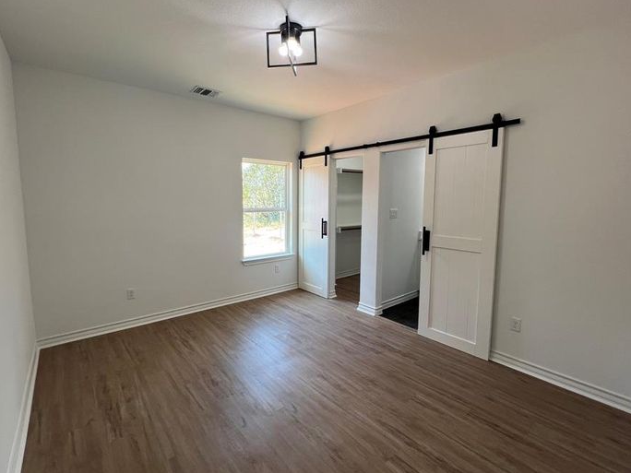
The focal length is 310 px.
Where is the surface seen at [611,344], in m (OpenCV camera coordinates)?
(2.10, 0.76, 2.26)

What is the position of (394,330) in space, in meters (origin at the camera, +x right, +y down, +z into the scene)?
(0.87, 1.03, 3.45)

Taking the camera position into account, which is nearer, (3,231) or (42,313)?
(3,231)

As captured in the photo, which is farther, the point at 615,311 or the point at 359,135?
the point at 359,135

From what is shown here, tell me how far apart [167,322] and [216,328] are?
65cm

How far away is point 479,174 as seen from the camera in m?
2.81

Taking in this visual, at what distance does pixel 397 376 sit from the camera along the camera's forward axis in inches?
101

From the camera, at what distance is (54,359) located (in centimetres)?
271

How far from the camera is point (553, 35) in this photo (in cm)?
226

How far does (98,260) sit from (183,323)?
112cm

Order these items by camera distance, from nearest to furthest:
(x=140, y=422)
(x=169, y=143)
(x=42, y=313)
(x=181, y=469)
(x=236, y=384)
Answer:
1. (x=181, y=469)
2. (x=140, y=422)
3. (x=236, y=384)
4. (x=42, y=313)
5. (x=169, y=143)

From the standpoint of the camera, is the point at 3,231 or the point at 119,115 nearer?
the point at 3,231

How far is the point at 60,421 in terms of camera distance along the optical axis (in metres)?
1.97

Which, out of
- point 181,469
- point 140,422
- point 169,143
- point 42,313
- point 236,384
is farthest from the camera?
point 169,143

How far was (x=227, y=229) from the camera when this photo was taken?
4.09m

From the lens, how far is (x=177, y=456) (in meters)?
1.74

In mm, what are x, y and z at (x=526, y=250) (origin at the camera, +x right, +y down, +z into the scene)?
(1746, 109, 2597)

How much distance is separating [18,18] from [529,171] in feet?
12.7

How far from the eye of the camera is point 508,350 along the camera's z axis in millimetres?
2751

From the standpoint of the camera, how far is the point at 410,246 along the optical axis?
4421mm

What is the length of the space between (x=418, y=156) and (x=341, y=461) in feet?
11.8

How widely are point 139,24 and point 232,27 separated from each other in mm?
631

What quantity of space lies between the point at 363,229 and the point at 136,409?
115 inches
